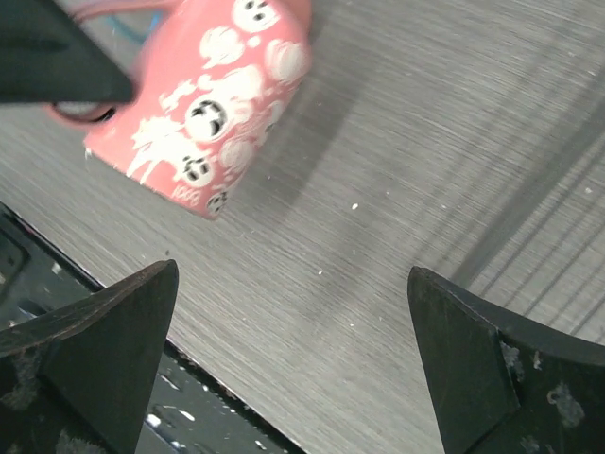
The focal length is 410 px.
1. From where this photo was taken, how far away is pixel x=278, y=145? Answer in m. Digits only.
0.365
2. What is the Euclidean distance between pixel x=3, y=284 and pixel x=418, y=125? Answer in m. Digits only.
0.431
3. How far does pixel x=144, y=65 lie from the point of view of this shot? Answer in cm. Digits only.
20.3
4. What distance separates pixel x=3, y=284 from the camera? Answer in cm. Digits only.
40.8
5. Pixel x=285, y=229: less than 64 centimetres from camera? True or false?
true
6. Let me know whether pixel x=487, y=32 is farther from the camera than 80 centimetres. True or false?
false
